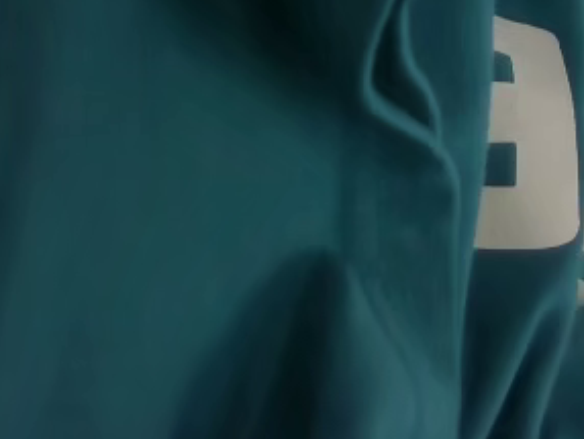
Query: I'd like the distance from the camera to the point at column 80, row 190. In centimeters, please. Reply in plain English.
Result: The point at column 80, row 190 is at a depth of 16.3 cm.
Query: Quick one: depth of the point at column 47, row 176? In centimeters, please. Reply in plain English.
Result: The camera sees the point at column 47, row 176 at a depth of 15.9 cm.
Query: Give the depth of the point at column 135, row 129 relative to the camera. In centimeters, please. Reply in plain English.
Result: Measured from the camera, the point at column 135, row 129 is 17.2 cm away.
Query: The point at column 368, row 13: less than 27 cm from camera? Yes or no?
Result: yes
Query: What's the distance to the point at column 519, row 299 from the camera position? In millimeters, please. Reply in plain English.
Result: The z-distance from the camera to the point at column 519, row 299 is 260 mm.
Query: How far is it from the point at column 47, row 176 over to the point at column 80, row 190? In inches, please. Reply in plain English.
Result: The distance of the point at column 47, row 176 from the point at column 80, row 190 is about 0.2 in.
